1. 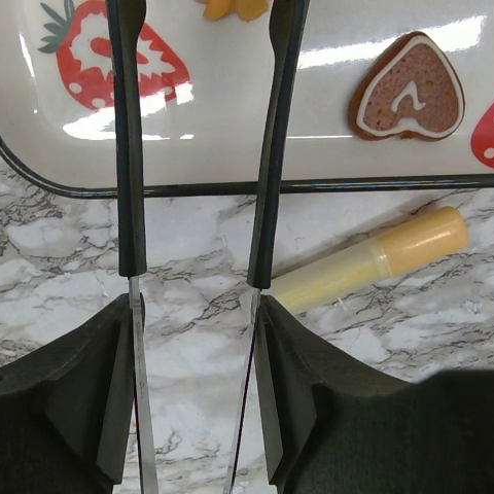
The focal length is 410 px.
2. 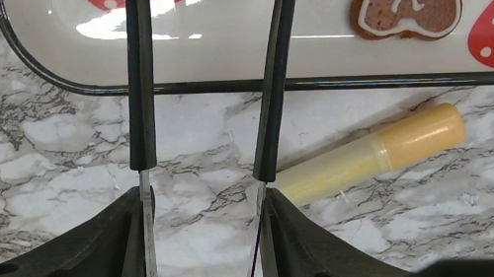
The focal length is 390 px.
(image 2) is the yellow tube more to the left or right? right
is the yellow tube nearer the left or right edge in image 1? right
